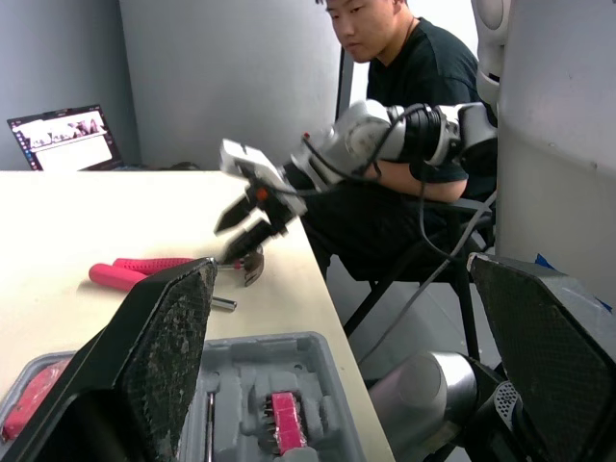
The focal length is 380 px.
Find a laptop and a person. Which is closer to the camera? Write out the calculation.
Laptop: at (62, 140), depth ≈ 99.2 cm
Person: at (404, 58), depth ≈ 84.3 cm
Depths: 84.3 < 99.2
Closer: person
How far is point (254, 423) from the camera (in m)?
0.266
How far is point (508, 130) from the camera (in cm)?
24.3
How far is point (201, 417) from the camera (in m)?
0.263
